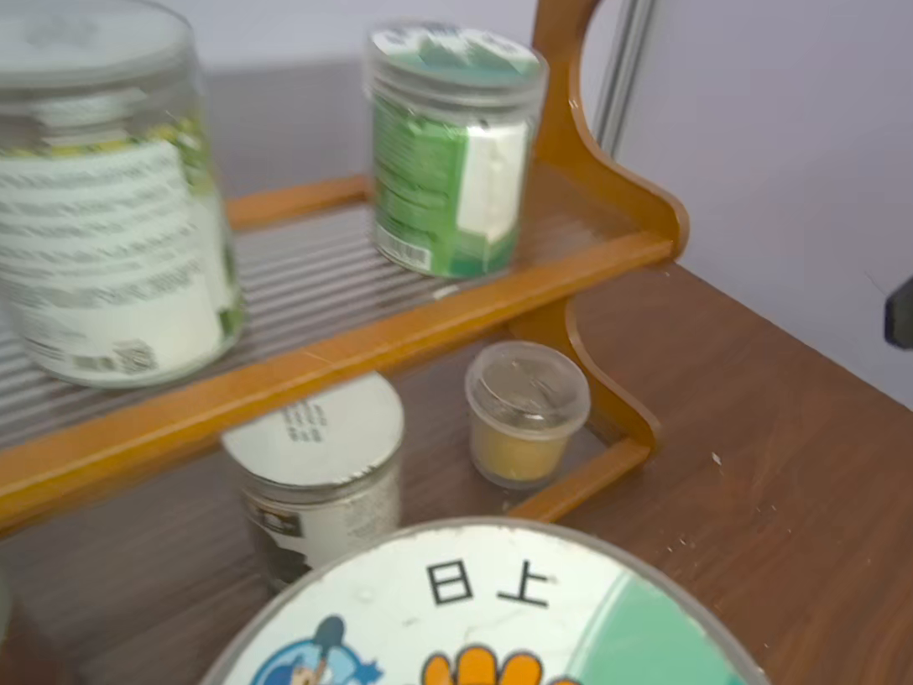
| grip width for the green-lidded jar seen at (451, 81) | 0.073 m. |
